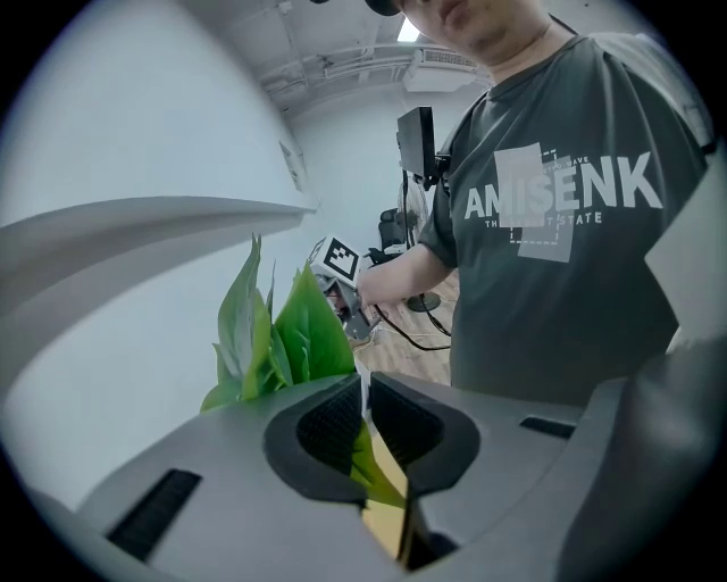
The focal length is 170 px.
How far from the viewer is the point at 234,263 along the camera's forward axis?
2.209 feet

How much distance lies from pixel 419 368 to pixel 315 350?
147.5 cm

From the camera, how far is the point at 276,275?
3.400ft

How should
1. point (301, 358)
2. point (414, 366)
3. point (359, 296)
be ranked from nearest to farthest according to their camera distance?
point (301, 358)
point (359, 296)
point (414, 366)

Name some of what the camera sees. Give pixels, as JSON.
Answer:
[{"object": "monitor", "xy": [417, 140]}]

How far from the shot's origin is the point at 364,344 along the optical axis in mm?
1781

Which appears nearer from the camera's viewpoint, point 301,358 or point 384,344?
point 301,358

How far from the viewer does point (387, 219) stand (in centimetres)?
241.6

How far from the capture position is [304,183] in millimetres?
1972

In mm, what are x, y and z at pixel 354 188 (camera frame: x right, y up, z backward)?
(-118, 1522, -2262)

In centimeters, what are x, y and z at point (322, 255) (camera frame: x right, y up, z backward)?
(-5.6, 5.1, -22.7)

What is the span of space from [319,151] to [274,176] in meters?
1.559

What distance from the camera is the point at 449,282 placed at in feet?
7.868

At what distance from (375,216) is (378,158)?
857 millimetres

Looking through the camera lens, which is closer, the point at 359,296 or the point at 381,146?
the point at 359,296

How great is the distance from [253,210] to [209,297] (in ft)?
2.103

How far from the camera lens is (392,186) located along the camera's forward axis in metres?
2.255

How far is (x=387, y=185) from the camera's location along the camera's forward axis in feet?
7.372
